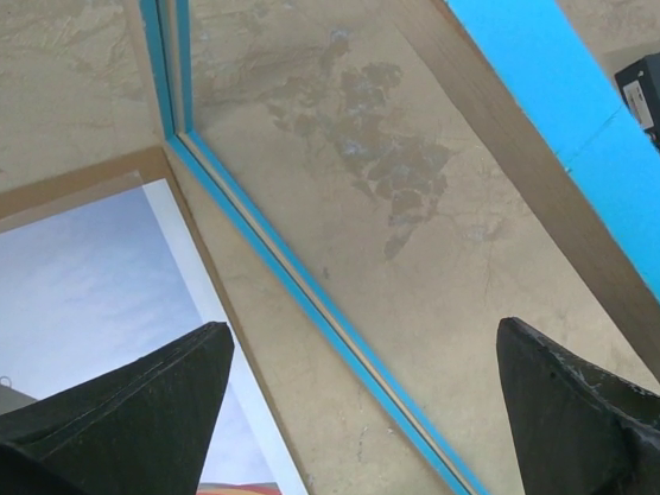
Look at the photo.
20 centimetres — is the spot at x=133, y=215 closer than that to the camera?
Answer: no
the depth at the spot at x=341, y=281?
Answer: 41.2 centimetres
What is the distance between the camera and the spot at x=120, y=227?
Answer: 37.7 centimetres
